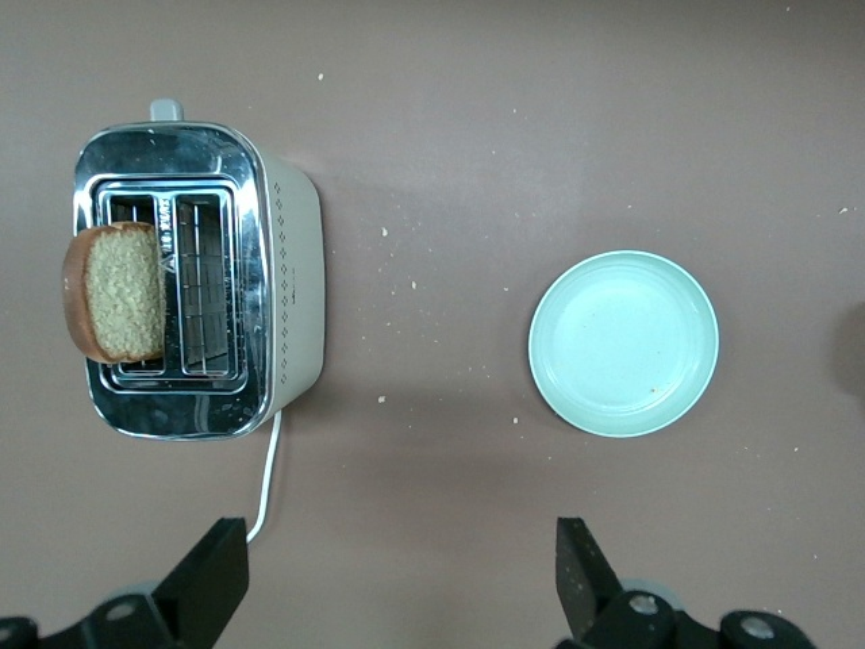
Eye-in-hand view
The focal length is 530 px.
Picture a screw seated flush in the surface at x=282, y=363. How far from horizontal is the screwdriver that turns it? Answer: 1°
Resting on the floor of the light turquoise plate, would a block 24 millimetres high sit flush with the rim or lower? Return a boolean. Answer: false
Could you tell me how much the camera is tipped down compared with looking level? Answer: 84°
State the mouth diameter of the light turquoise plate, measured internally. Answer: 183 millimetres
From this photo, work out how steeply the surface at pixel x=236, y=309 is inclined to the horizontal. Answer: 6°
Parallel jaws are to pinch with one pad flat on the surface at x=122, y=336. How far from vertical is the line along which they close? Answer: 79°
